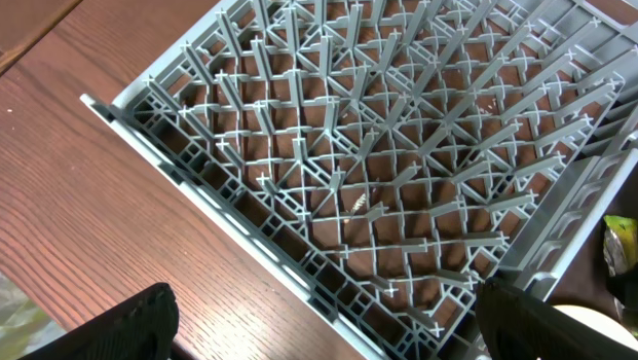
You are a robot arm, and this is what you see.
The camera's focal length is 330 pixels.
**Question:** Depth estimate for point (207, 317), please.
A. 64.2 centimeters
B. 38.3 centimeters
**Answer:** B

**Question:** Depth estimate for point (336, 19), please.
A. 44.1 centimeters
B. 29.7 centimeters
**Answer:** A

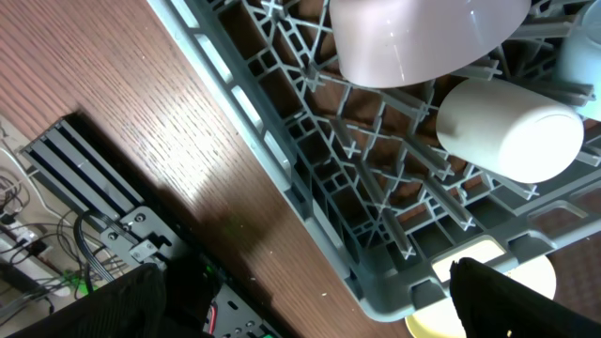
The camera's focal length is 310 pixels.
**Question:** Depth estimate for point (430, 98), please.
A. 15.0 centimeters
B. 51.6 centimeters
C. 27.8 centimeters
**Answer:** C

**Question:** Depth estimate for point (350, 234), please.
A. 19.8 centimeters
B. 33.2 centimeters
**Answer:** B

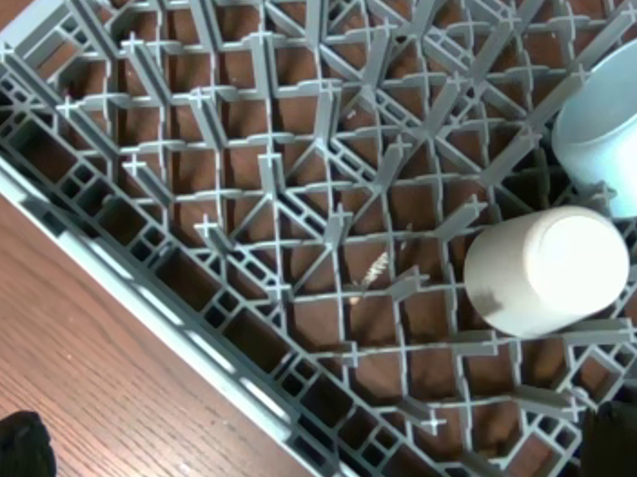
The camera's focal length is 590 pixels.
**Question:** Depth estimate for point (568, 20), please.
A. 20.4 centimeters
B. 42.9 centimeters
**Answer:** B

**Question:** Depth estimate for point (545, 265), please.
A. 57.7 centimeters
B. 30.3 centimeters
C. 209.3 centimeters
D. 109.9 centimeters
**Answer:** B

